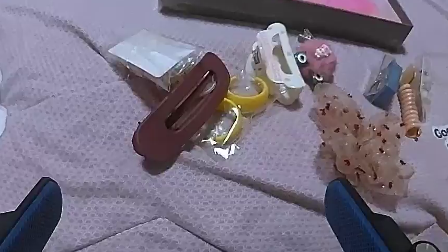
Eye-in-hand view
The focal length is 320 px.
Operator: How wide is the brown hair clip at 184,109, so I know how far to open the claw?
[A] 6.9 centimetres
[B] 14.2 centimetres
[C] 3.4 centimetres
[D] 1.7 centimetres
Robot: C
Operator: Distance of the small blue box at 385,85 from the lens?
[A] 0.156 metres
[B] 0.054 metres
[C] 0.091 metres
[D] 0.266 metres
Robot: D
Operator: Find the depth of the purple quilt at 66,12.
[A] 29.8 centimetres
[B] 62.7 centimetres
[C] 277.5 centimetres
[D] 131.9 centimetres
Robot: A
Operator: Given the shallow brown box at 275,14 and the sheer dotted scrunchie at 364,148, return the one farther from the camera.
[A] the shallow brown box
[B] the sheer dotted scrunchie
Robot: A
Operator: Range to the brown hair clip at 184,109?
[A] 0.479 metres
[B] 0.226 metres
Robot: B
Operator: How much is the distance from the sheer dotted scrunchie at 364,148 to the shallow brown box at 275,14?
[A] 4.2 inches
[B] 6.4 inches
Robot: B
